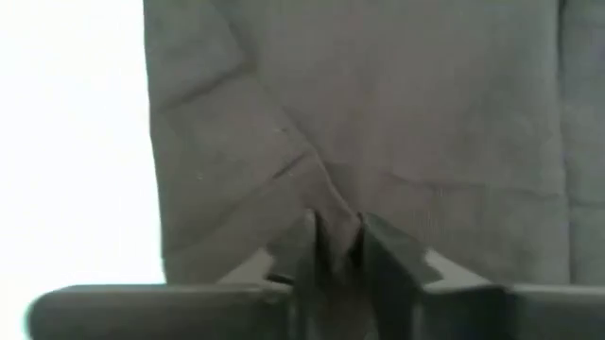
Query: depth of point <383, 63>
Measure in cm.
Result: 12.7
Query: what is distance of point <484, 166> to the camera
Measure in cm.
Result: 11.7
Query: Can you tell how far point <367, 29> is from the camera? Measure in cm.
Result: 13.0
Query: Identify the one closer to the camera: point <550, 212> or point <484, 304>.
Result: point <484, 304>
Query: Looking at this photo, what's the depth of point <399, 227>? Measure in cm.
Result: 11.1
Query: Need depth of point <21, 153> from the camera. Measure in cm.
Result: 12.7
